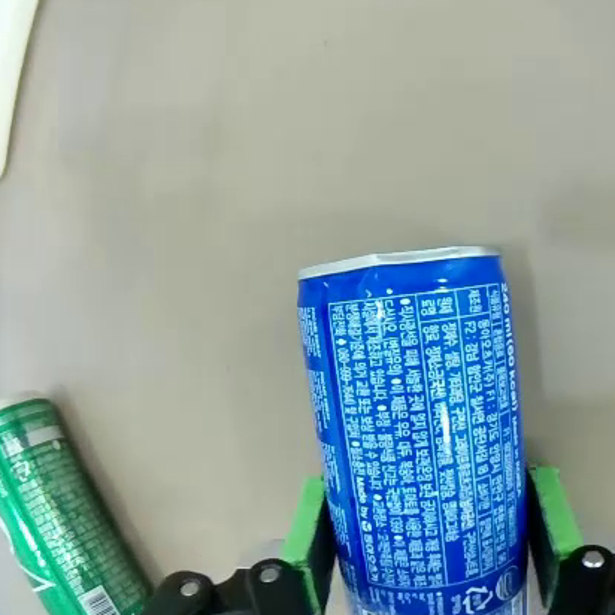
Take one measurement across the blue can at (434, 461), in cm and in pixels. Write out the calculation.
Actual size ≈ 4.5 cm
Edge pixels: (324, 472), (523, 453)
Apparent size = √((523 - 324)² + (472 - 453)²) = 200 px
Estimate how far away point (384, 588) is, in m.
0.112
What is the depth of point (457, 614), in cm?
11.0
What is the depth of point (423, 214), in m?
0.152
